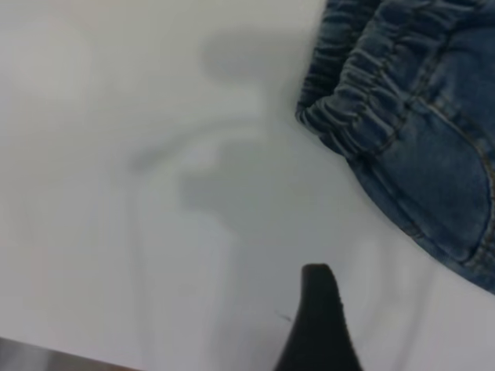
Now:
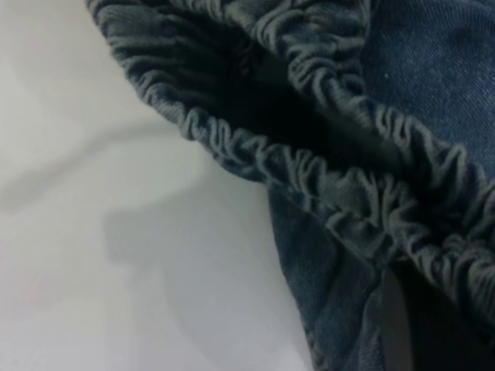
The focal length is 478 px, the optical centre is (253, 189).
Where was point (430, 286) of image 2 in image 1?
on the gripper
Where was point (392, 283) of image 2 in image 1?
on the gripper
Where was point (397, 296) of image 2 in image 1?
on the gripper
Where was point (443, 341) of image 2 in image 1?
on the gripper
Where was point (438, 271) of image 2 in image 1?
on the gripper
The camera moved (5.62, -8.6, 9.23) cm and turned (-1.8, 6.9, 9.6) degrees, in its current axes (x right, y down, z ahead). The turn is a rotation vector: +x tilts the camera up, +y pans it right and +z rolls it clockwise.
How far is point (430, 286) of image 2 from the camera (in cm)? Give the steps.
In image 1: it moves with the camera, so can't triangulate
Estimated depth ~ 11.0 cm
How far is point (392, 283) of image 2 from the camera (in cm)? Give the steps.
In image 1: it moves with the camera, so can't triangulate
Estimated depth ~ 11.9 cm
